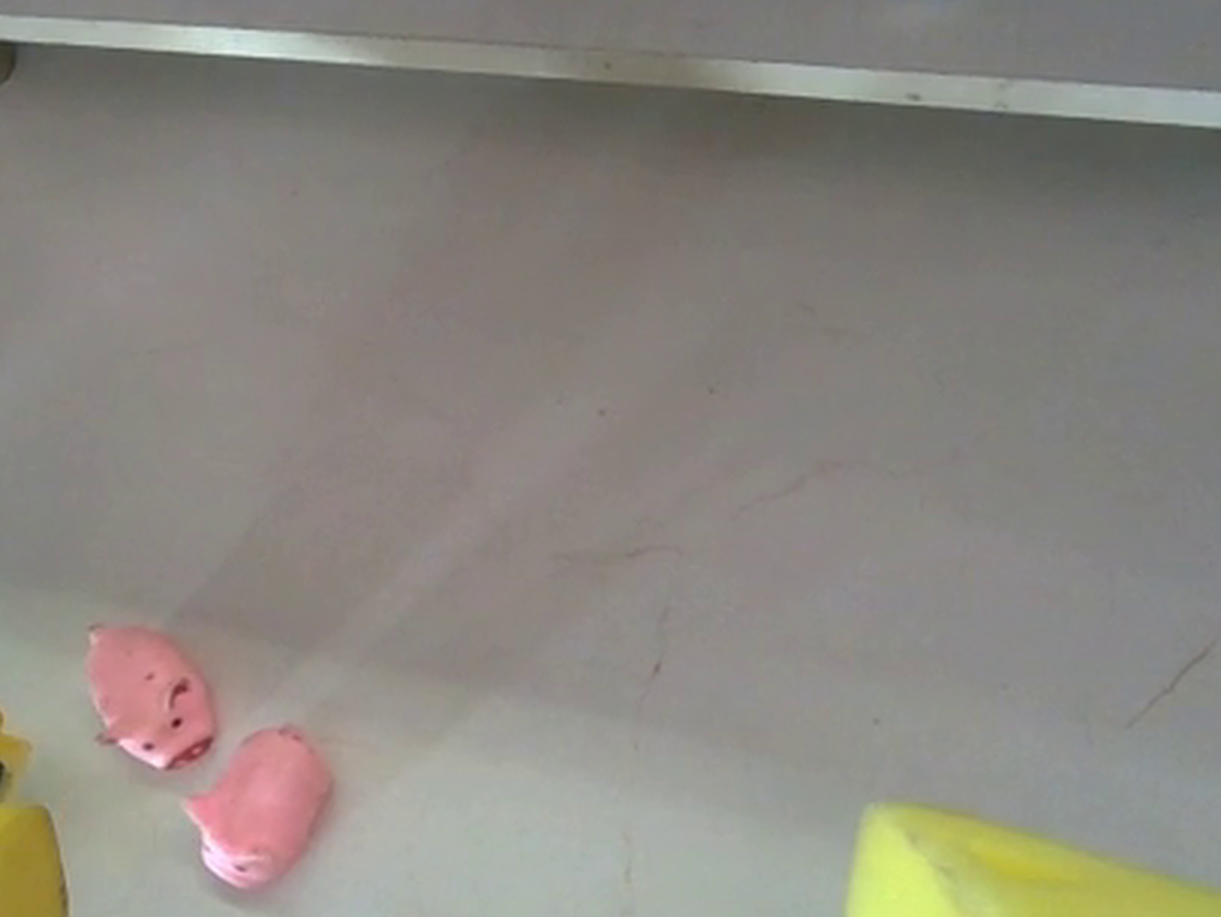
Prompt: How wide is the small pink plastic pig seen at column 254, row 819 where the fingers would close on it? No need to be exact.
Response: 3 cm

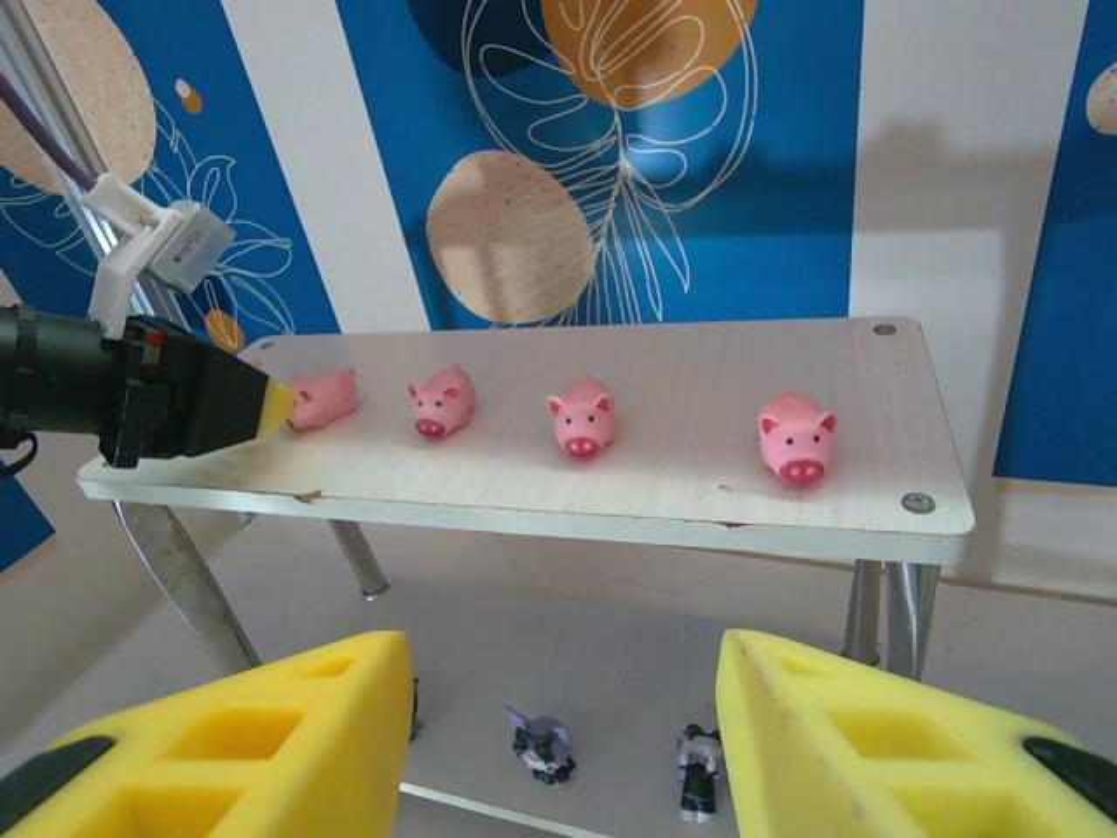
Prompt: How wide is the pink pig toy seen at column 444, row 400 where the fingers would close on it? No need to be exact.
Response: 4 cm

